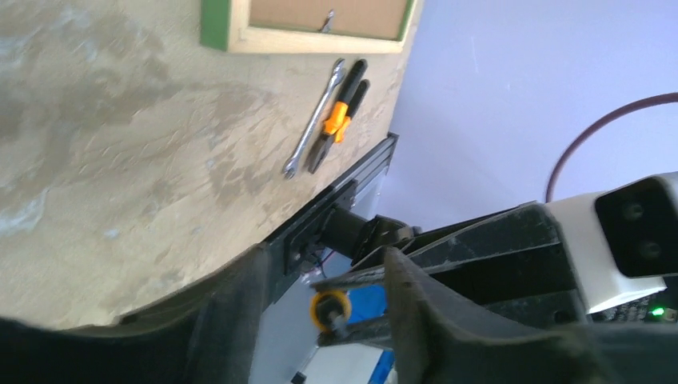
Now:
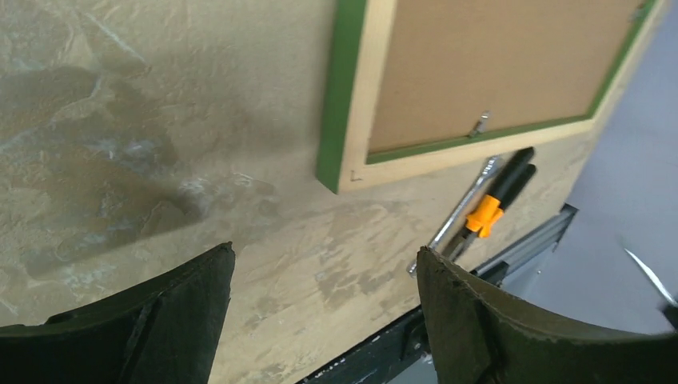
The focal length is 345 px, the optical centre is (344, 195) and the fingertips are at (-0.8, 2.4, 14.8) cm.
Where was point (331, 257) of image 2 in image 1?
[218, 143]
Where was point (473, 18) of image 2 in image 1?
out of view
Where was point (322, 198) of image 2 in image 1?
[207, 69]
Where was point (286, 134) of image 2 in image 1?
out of view
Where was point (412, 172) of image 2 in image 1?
[284, 47]
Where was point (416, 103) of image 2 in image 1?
out of view
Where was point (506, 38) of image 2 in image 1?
out of view
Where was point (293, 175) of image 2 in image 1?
[179, 34]
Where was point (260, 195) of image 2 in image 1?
[149, 49]
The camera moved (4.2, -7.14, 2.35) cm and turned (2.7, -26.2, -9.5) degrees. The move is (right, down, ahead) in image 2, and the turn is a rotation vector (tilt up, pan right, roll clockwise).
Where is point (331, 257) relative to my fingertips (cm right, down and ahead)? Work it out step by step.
Match in image 1: (218, 143)
Lens distortion: small
Corrected for the turn = (218, 143) rotated by (-2.7, 26.2, 9.5) degrees = (389, 156)
Shift in y = 156 - 257 = -101 px
Pixels from centre = 156 - 195 = -39 px
Depth = (focal length * move down - pixels from centre * move ahead) / shift = (345 * (-7.14) - (-39) * 2.35) / (-101) = (-2463.3 - (-91.65)) / (-101) = -2371.65 / (-101) = 23.5 cm
Right of the camera = (x - centre x) * depth / focal length = (331 - 344) * 23.5 / 345 = -0.9 cm
Down from the camera = (y - centre y) * depth / focal length = (257 - 195) * 23.5 / 345 = 4.2 cm
Offset = (right, down, depth) - fingertips = (-0.9, 4.2, 23.5) - (-0.8, 2.4, 14.8) = (-0.1, 1.8, 8.7) cm
Between the fingers? no
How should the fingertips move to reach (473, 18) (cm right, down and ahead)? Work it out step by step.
Match in image 1: out of view, so can't triangulate
Depth ≈ 18.2 cm
Right of the camera = (x - centre x) * depth / focal length = (473 - 344) * 18.2 / 345 = 6.8 cm
Down from the camera = (y - centre y) * depth / focal length = (18 - 195) * 18.2 / 345 = -9.3 cm
Offset = (right, down, depth) - fingertips = (6.8, -9.3, 18.2) - (-0.8, 2.4, 14.8) = (7.6, -11.7, 3.4) cm
Between the fingers? no
